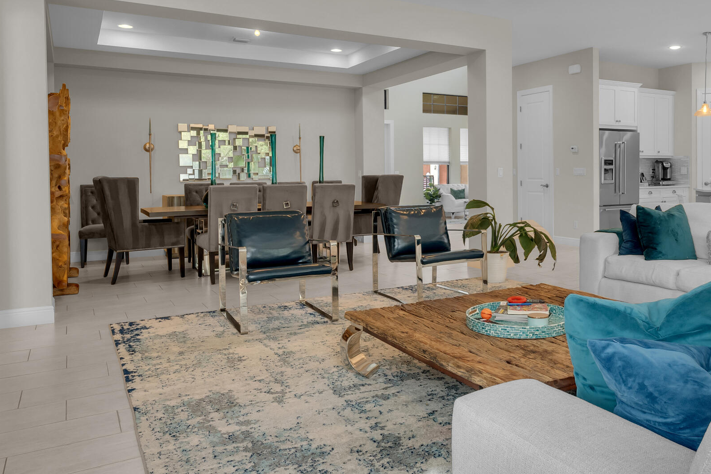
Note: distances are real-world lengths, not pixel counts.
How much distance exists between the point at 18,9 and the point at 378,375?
11.4 ft

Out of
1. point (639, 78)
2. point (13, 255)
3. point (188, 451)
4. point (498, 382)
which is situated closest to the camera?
point (498, 382)

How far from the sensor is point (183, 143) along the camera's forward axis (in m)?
8.94

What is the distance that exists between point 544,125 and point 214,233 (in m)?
4.84

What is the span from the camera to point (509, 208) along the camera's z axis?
6384 millimetres

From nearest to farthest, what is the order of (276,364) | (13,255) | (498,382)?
1. (498,382)
2. (276,364)
3. (13,255)

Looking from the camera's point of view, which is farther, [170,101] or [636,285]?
[170,101]

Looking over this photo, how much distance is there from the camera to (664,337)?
49.5 inches

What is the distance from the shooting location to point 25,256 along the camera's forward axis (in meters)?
4.75

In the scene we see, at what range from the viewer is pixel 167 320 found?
479 centimetres

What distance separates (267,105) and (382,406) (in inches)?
282

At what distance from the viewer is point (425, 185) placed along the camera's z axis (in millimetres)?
12163

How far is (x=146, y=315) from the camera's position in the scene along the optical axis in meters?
4.99

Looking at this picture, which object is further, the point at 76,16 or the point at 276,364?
the point at 76,16

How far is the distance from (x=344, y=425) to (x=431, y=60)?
5463mm

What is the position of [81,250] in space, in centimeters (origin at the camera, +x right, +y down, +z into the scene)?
(-304, 11, 777)

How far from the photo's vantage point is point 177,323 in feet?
15.3

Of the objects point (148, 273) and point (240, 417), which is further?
point (148, 273)

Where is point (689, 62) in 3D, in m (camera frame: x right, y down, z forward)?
(4.85, -2.53, 8.13)

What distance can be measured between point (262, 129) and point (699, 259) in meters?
6.69

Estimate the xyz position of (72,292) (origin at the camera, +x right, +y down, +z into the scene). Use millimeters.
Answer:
(-2360, 441, 5877)

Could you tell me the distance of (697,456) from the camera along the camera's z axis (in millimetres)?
786

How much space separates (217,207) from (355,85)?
183 inches
